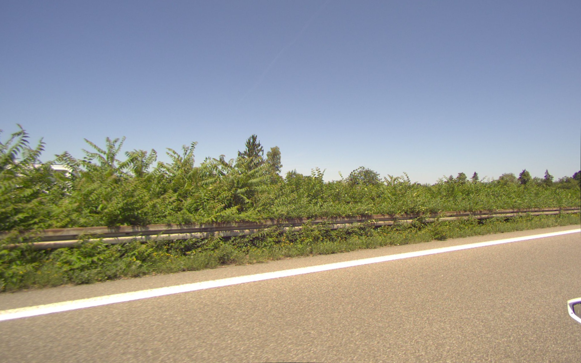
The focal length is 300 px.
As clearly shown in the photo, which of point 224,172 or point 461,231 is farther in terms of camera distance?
point 461,231

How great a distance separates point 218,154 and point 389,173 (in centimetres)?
732

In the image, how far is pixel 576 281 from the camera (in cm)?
475

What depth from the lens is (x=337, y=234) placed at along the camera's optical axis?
7.22 metres

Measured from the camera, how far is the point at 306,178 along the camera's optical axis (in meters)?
9.22

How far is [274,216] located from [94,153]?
4371 millimetres

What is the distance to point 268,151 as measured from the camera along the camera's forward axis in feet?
218

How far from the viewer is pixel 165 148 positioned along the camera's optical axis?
277 inches

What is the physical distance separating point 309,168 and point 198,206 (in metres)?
3.65

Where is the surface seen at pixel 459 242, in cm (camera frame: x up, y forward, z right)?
(-147, 777, 436)

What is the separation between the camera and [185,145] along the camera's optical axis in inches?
280

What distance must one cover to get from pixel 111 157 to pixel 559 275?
8.85m

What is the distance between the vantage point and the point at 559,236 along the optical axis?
30.1 ft

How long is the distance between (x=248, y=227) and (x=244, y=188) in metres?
1.35

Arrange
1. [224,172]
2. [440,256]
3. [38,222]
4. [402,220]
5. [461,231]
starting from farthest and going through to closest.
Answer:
[461,231] → [402,220] → [224,172] → [440,256] → [38,222]

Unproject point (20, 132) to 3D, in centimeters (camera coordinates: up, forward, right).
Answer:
(84, 504, -461)

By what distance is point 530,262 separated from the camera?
5901 millimetres

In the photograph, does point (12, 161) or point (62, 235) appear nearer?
point (62, 235)

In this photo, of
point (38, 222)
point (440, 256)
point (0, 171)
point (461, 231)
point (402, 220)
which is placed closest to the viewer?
point (38, 222)

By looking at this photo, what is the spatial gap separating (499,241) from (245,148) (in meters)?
65.7

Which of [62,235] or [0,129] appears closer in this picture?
[62,235]

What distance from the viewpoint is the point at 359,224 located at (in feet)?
24.7

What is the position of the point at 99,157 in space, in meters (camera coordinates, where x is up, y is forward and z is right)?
(0.57, 6.83, -4.43)
